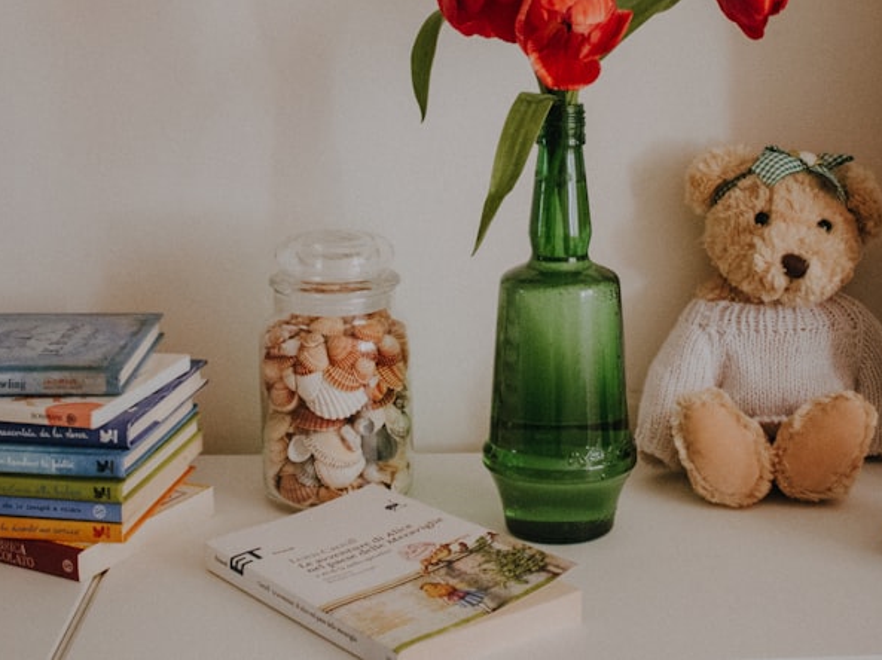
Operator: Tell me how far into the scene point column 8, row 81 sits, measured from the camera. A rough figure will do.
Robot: ~141 centimeters
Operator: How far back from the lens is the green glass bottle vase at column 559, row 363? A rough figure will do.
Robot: ~124 centimeters
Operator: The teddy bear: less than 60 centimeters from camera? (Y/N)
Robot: N
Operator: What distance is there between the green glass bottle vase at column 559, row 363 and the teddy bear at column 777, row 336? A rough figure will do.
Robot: ~19 centimeters
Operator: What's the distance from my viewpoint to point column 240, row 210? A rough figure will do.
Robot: ~142 centimeters
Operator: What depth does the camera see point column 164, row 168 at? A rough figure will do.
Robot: ~142 centimeters
